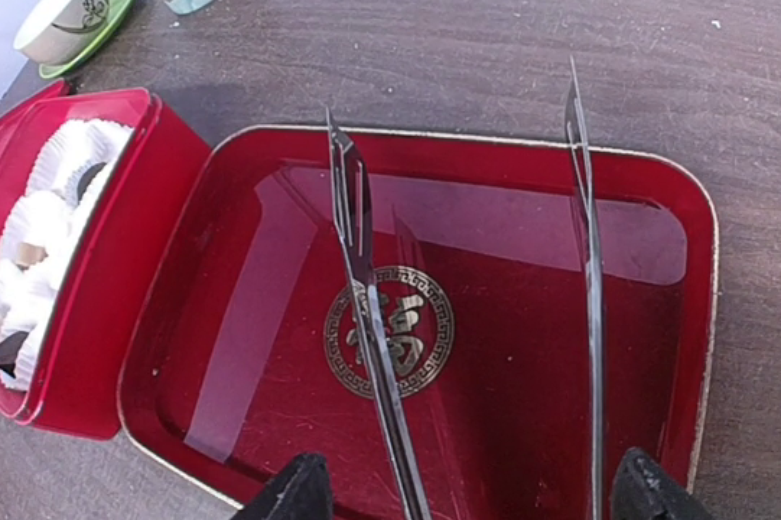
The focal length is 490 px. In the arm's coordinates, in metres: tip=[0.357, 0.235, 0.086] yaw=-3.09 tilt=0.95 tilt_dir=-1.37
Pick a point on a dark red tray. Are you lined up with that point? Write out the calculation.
Dark red tray: at (243, 374)
Spot straight below the gripper: (513, 474)
Error right in the picture ≈ -0.116 m
Error up in the picture ≈ 0.039 m
Picture right, in the arm's axes = (cos(yaw), sin(yaw)) = (cos(-3.09), sin(-3.09)) = (-0.999, -0.052)
Picture up, in the arm's axes = (-sin(yaw), cos(yaw)) = (0.052, -0.999)
Move = error right × picture right + error up × picture up = -0.116 × (-0.999, -0.052) + 0.039 × (0.052, -0.999) = (0.118, -0.033) m
New position = tip + move = (0.357, 0.235) + (0.118, -0.033) = (0.475, 0.202) m
Distance to move = √(0.118² + (-0.033)²) = 0.123 m
Lined up (within 0.02 m)? 0.123 ≥ 0.02, so no
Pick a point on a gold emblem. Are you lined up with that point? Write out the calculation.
Gold emblem: at (413, 299)
Spot straight below the gripper: (513, 474)
Error right in the picture ≈ -0.036 m
Error up in the picture ≈ 0.069 m
Picture right, in the arm's axes = (cos(yaw), sin(yaw)) = (cos(-3.09), sin(-3.09)) = (-0.999, -0.052)
Picture up, in the arm's axes = (-sin(yaw), cos(yaw)) = (0.052, -0.999)
Move = error right × picture right + error up × picture up = -0.036 × (-0.999, -0.052) + 0.069 × (0.052, -0.999) = (0.040, -0.067) m
New position = tip + move = (0.357, 0.235) + (0.040, -0.067) = (0.397, 0.168) m
Distance to move = √(0.040² + (-0.067)²) = 0.078 m
Lined up (within 0.02 m)? 0.078 ≥ 0.02, so no
